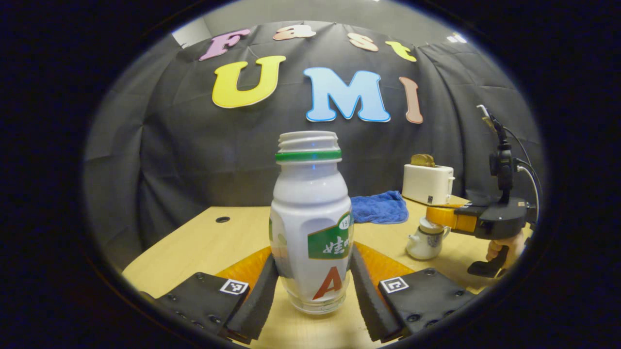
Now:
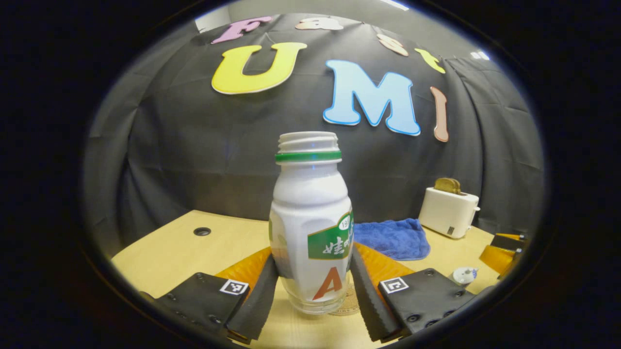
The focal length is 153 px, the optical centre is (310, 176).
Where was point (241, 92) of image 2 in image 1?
[240, 106]
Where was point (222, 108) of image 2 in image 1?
[226, 119]
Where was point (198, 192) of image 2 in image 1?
[213, 190]
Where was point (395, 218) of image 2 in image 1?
[378, 192]
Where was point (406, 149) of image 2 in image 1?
[380, 133]
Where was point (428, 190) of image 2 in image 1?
[406, 166]
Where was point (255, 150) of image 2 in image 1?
[258, 150]
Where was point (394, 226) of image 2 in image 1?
[377, 198]
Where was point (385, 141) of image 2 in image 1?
[359, 129]
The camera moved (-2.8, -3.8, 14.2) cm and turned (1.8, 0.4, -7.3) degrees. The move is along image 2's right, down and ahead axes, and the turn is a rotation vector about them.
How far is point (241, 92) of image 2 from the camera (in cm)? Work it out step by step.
Match in image 1: (240, 106)
Lens distortion: too large to triangulate
Depth ≈ 42.6 cm
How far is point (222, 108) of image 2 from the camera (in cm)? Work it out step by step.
Match in image 1: (226, 119)
Lens distortion: too large to triangulate
Depth ≈ 43.5 cm
